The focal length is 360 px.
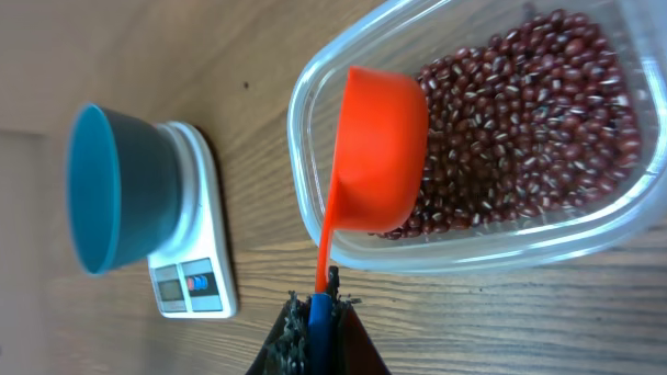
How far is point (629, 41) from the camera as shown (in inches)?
5.73

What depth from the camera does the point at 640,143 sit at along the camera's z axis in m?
0.13

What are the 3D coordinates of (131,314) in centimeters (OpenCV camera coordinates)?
(-31.3, 19.6, 54.1)

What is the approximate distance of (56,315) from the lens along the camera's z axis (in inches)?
33.28

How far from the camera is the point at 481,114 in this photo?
7.21 inches

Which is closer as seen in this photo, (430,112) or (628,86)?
(628,86)

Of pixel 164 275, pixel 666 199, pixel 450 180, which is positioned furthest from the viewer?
pixel 164 275

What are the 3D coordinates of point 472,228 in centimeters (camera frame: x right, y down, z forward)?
(6.8, 2.0, 17.5)

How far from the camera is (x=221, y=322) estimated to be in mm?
380

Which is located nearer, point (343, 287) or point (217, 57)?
point (343, 287)

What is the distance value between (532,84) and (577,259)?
88mm

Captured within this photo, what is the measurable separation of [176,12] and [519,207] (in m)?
0.47

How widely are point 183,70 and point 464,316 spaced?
409mm

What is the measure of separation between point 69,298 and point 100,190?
1.715ft

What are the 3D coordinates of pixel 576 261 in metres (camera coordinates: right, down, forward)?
(0.120, 0.037, 0.176)

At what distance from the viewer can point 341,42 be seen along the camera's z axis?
17.6 cm

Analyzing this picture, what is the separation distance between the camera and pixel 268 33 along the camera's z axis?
331 mm

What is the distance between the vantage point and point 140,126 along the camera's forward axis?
13.26 inches

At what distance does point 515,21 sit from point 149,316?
21.39 inches

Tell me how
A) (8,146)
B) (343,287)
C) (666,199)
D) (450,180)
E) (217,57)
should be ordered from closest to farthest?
(666,199), (450,180), (343,287), (217,57), (8,146)

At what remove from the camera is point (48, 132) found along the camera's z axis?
0.90 metres

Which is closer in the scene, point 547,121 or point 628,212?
point 628,212

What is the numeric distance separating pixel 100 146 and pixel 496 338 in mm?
430
